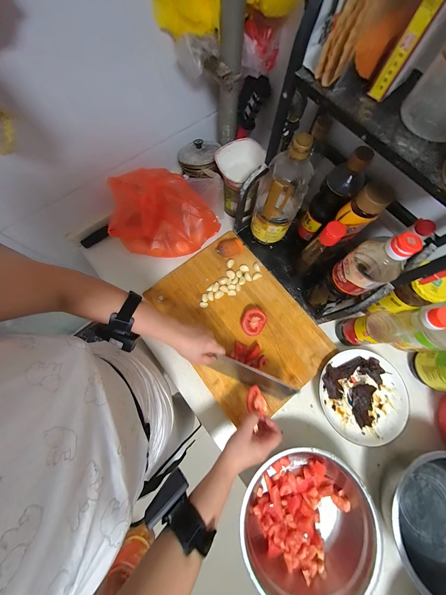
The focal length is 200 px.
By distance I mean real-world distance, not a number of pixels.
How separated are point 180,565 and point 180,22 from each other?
0.828m

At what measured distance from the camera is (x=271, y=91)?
46.4cm

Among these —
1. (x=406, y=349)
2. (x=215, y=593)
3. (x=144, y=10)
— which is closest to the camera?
(x=144, y=10)

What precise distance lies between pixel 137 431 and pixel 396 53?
586 mm

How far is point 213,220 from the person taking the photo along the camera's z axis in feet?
1.802

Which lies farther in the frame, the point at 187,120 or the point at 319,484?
the point at 187,120

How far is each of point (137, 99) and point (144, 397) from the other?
610 millimetres

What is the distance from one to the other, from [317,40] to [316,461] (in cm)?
72.0

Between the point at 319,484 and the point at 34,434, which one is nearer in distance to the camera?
the point at 34,434

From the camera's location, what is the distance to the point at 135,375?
38.5cm

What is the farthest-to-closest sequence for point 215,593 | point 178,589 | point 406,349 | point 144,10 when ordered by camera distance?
point 215,593, point 406,349, point 144,10, point 178,589

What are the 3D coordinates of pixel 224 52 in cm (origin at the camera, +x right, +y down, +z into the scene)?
(0.2, -47.8, 39.2)

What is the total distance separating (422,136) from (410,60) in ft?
0.264

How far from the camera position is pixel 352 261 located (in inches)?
13.18

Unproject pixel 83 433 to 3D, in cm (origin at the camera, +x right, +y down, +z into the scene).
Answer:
(-14.8, 14.4, 21.2)

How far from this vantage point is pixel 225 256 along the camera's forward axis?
55.2 centimetres

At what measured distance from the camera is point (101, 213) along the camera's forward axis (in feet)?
1.710

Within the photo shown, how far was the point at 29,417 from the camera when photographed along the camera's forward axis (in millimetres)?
176

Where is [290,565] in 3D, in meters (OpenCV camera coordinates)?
(0.129, 0.516, 0.386)

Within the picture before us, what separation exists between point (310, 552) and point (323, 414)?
0.782 ft

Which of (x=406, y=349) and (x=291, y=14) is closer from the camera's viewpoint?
(x=291, y=14)

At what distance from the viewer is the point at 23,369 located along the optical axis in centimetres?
18.8

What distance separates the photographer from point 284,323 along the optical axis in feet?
1.711
